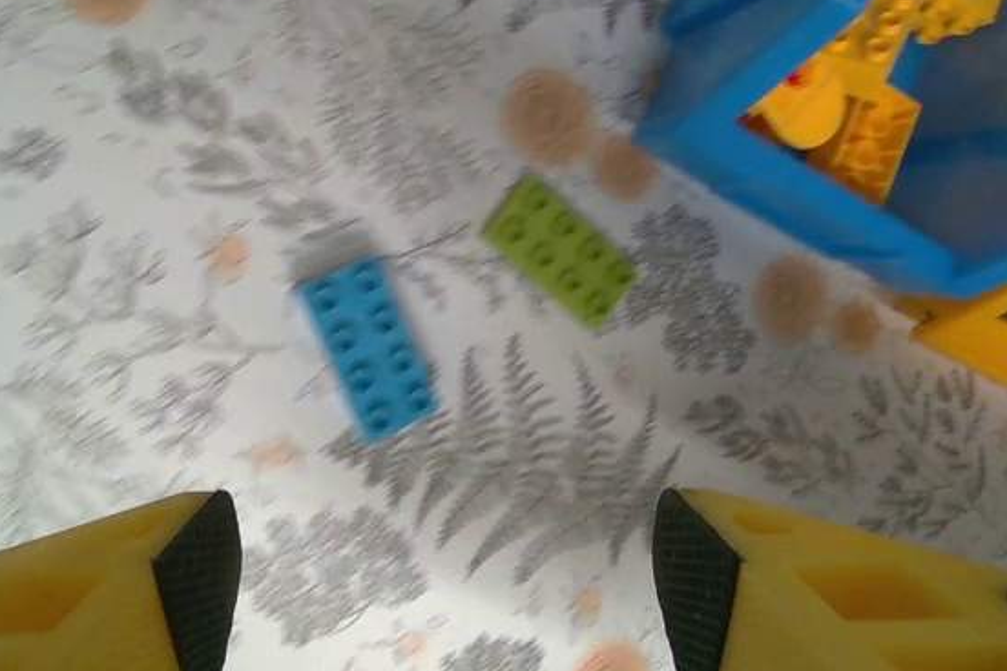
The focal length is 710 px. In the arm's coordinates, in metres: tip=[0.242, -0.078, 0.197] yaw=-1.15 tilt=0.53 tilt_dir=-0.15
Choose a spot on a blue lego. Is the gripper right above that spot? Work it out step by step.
Blue lego: pixel (380, 367)
Spot straight below the gripper: (296, 351)
Error right in the image ≈ 0.028 m
Error up in the image ≈ -0.005 m
Image right, in the arm's axes = (cos(yaw), sin(yaw)) = (cos(-1.15), sin(-1.15)) = (0.408, -0.913)
Image up, in the arm's axes = (-sin(yaw), cos(yaw)) = (0.913, 0.408)
Move = error right · image right + error up · image up = 0.028 · (0.408, -0.913) + (-0.005) · (0.913, 0.408) = (0.007, -0.028) m
New position = tip + move = (0.242, -0.078) + (0.007, -0.028) = (0.249, -0.106) m
Length of the move = √(0.007² + (-0.028)²) = 0.029 m
Lined up (within 0.02 m)? 0.029 ≥ 0.02, so no
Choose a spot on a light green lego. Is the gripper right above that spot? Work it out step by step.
Light green lego: pixel (539, 234)
Spot straight below the gripper: (296, 351)
Error right in the image ≈ 0.096 m
Error up in the image ≈ 0.044 m
Image right, in the arm's axes = (cos(yaw), sin(yaw)) = (cos(-1.15), sin(-1.15)) = (0.408, -0.913)
Image up, in the arm's axes = (-sin(yaw), cos(yaw)) = (0.913, 0.408)
Move = error right · image right + error up · image up = 0.096 · (0.408, -0.913) + 0.044 · (0.913, 0.408) = (0.079, -0.070) m
New position = tip + move = (0.242, -0.078) + (0.079, -0.070) = (0.321, -0.148) m
Length of the move = √(0.079² + (-0.070)²) = 0.106 m
Lined up (within 0.02 m)? 0.106 ≥ 0.02, so no
